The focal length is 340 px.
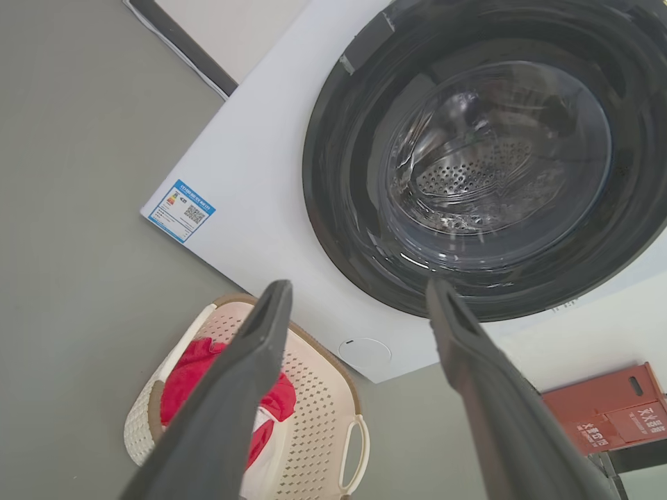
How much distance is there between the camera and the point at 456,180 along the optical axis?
51.8 cm

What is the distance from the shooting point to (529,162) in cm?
47.3

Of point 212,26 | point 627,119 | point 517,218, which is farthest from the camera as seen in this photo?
point 212,26

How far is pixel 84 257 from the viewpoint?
1.811ft

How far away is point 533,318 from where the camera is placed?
1.848 ft

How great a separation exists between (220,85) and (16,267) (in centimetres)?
85.6

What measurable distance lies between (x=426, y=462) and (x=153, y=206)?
0.888 meters

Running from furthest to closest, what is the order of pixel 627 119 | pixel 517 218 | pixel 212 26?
pixel 212 26 → pixel 517 218 → pixel 627 119

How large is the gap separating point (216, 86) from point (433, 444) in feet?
4.151

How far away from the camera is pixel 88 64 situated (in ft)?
2.582

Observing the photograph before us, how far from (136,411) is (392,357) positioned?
0.485 meters

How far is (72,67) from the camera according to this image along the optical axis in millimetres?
748

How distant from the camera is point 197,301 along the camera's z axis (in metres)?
0.646

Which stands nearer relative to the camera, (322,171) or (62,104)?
(322,171)

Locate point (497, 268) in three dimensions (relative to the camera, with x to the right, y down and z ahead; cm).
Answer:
(27.8, 3.1, 55.2)

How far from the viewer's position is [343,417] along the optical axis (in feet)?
1.844

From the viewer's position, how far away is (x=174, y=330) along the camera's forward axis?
58.2cm

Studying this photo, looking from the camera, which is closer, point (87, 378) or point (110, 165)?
point (87, 378)

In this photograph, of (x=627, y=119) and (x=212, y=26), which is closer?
(x=627, y=119)

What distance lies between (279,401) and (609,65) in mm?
615

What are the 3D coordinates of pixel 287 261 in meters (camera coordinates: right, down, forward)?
(-0.082, 0.021, 0.627)

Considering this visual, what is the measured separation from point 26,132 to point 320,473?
744 mm

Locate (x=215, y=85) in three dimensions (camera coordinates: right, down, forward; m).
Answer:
(-0.369, -0.517, 1.113)
